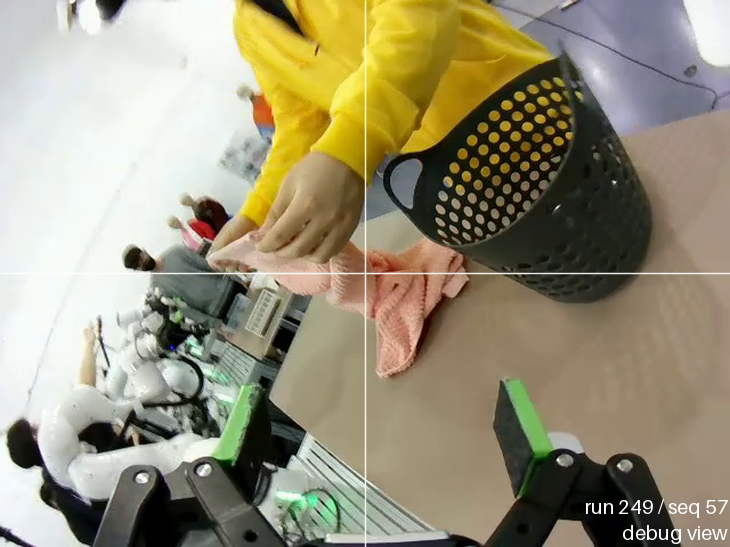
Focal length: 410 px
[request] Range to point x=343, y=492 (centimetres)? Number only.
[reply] 91.1
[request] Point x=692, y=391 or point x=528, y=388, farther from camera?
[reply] point x=528, y=388
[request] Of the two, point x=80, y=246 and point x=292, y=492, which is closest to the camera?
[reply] point x=292, y=492
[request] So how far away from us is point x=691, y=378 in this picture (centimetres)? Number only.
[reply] 30.6
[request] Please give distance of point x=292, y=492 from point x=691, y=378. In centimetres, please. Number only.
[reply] 97.0
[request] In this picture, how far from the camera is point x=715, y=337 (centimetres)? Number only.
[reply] 29.9
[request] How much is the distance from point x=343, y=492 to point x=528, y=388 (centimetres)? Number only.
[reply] 62.8
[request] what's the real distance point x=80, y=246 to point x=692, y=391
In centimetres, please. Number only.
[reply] 486.2
